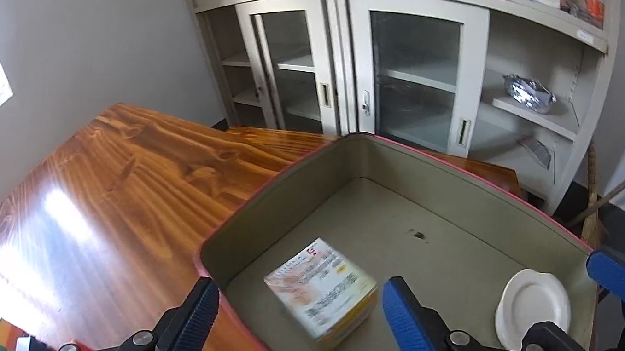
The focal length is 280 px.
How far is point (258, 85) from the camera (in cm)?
125.1
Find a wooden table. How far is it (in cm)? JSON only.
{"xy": [109, 185], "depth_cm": 35.7}
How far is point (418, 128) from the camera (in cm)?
99.8
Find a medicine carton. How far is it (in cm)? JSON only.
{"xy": [321, 298], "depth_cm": 15.1}
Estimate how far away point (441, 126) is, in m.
0.951
